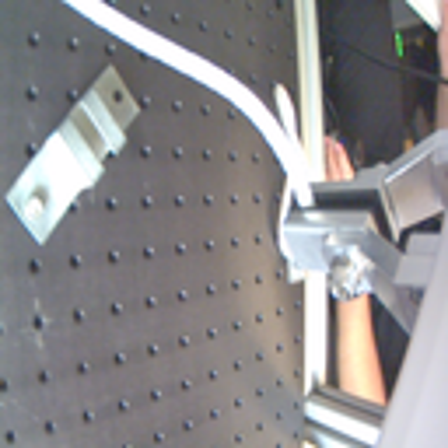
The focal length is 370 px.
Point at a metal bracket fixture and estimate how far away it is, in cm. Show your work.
Location: (68, 162)
Endpoints: (22, 219), (127, 92)
Apparent size = sqrt((127 - 22)**2 + (219 - 92)**2) = 165 px
Actual size ~ 8.5 cm
Depth = focal length * actual size / apparent size = 370 * 8.5 / 165 = 19.1 cm
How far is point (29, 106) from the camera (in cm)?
18.6
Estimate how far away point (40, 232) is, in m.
0.190
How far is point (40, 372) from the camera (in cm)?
19.6
